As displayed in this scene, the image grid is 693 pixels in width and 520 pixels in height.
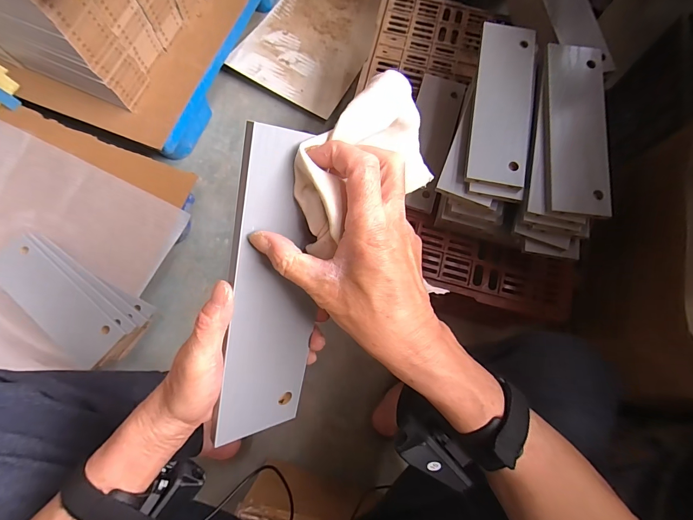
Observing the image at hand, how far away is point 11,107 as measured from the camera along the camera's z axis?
75.0cm

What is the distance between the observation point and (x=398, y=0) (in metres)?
0.71

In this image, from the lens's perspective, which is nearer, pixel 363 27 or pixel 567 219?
pixel 567 219

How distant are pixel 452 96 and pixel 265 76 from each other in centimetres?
48.4

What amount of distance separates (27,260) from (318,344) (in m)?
0.58

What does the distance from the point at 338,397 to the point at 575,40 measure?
2.578 ft

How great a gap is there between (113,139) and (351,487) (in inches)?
33.89

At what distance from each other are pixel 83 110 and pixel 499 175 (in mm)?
836

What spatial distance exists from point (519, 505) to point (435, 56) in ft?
2.34

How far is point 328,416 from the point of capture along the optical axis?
2.465 feet

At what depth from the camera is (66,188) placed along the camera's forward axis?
0.71 m

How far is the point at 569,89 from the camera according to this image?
1.688 ft

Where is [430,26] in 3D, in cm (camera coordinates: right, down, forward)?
(16.6, -45.8, 70.4)

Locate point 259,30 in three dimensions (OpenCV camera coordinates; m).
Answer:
(-0.226, -0.596, 0.932)

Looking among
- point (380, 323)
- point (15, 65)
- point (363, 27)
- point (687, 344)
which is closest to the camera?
point (380, 323)

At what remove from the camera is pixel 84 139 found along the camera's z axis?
2.412 ft

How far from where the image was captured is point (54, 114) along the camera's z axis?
75.5 cm

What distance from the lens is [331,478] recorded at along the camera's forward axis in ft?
2.35

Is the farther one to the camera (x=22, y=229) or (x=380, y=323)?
(x=22, y=229)

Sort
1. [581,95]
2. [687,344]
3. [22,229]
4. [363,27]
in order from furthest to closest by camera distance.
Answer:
[363,27] → [22,229] → [581,95] → [687,344]

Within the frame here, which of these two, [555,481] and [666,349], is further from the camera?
[666,349]

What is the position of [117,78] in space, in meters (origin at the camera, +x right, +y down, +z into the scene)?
(-0.439, -0.348, 0.690)

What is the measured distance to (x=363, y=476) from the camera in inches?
28.06
